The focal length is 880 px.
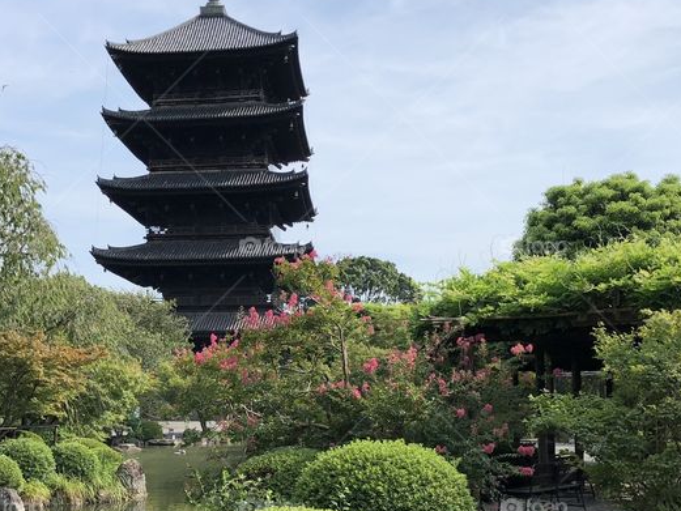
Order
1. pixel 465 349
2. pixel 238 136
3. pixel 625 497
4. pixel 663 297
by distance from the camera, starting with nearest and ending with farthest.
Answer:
pixel 625 497, pixel 663 297, pixel 465 349, pixel 238 136

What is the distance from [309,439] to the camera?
11.3 metres

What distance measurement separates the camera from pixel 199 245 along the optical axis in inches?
1279

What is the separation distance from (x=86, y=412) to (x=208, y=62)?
54.3 ft

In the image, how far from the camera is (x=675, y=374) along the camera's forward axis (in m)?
6.94

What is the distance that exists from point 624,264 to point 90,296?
47.9 feet

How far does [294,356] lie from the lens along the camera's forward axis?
1236cm

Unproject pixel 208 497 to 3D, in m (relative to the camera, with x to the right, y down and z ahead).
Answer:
(-1.39, 2.55, 9.03)

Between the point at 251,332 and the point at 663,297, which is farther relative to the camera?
the point at 251,332

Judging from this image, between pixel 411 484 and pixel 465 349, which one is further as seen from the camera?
pixel 465 349

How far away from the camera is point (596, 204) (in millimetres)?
24448

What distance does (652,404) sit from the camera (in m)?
7.16

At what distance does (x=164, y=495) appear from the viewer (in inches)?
739

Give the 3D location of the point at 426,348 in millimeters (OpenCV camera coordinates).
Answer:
(1174, 1288, 12264)

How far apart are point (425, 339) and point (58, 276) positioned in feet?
35.1

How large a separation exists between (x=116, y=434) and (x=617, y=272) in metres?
23.9

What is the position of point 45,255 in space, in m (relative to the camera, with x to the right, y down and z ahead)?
(-6.69, -0.02, 19.43)

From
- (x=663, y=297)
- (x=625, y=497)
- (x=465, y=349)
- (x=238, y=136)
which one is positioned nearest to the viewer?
(x=625, y=497)

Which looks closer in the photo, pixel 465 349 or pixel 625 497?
pixel 625 497

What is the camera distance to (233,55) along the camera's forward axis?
3244 centimetres

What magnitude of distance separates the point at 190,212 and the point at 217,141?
2.84m

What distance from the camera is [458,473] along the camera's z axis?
28.6 feet

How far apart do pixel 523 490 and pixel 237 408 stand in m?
4.05
